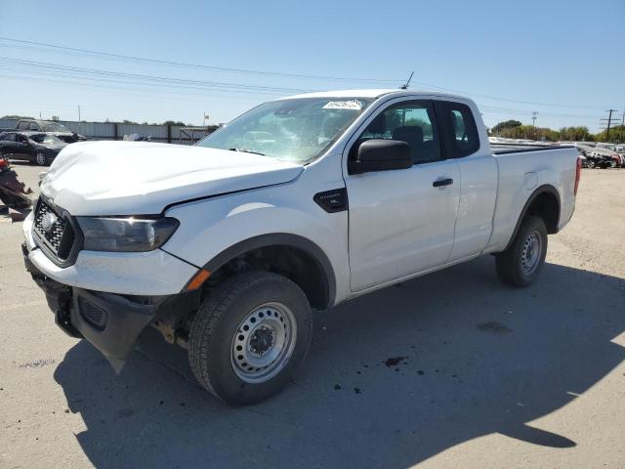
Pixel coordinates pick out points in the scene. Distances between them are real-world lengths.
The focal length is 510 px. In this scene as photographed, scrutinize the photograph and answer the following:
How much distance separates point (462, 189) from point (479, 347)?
4.32ft

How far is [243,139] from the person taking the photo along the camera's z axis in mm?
4121

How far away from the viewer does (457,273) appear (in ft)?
20.4

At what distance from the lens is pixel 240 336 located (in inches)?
119

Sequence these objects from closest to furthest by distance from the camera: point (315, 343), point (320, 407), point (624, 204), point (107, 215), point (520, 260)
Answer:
1. point (107, 215)
2. point (320, 407)
3. point (315, 343)
4. point (520, 260)
5. point (624, 204)

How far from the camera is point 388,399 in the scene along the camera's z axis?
328cm

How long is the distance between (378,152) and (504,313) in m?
2.51

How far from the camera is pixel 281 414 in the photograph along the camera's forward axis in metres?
3.07

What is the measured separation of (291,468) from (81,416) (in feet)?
4.33

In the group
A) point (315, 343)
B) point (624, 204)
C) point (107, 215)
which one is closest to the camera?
point (107, 215)

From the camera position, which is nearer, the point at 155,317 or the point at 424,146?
the point at 155,317

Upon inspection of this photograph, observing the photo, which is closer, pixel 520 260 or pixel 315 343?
pixel 315 343

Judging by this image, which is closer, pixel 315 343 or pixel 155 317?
pixel 155 317

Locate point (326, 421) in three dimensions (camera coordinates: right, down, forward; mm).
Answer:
(84, 1111, 3008)

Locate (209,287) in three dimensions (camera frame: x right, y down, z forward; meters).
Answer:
(-0.63, 0.32, 3.08)

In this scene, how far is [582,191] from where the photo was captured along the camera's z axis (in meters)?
16.0

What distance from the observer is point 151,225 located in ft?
8.38

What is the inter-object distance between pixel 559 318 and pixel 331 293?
2649mm

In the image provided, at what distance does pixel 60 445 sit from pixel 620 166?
38323mm

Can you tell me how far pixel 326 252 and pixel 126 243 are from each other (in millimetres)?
1257

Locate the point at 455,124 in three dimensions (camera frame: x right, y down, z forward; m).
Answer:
(1.28, -0.98, 4.54)

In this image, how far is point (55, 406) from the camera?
10.1 ft

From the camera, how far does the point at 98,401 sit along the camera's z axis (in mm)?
3152
